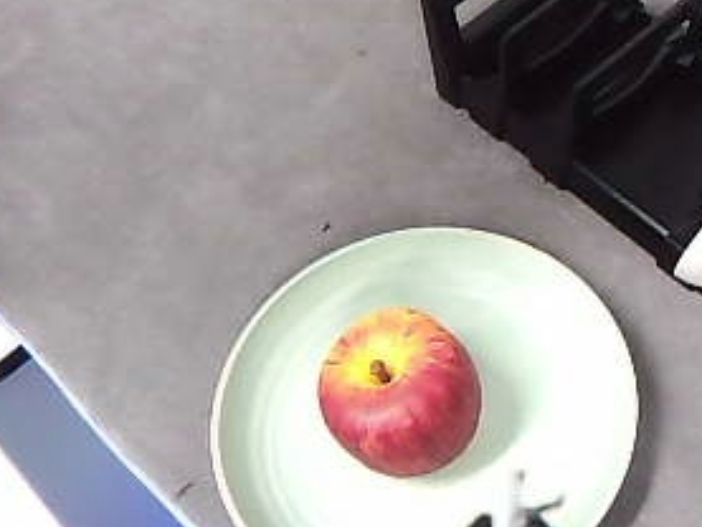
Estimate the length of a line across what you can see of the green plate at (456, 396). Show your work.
Physical size ≈ 19.9 cm
Edge pixels: (219, 479), (622, 340)
Size in the image = √((622 - 219)² + (479 - 340)²) = 426 px
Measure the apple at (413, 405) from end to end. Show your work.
Physical size ≈ 7.5 cm
Edge pixels: (342, 334), (460, 452)
Size in the image = √((460 - 342)² + (452 - 334)²) = 167 px
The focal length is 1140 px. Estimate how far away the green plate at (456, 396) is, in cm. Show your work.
Distance from the camera = focal length · physical size / size in the image = 1140 · 19.9 / 426 = 53.3 cm
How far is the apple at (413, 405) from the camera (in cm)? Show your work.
Distance from the camera = focal length · physical size / size in the image = 1140 · 7.5 / 167 = 51.2 cm
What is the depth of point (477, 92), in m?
0.63
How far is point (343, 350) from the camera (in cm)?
50.8
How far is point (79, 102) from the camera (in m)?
0.67
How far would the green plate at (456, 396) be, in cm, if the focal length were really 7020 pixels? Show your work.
Distance from the camera = focal length · physical size / size in the image = 7020 · 19.9 / 426 = 327.9 cm
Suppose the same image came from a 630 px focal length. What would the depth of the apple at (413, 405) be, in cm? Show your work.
Distance from the camera = focal length · physical size / size in the image = 630 · 7.5 / 167 = 28.3 cm
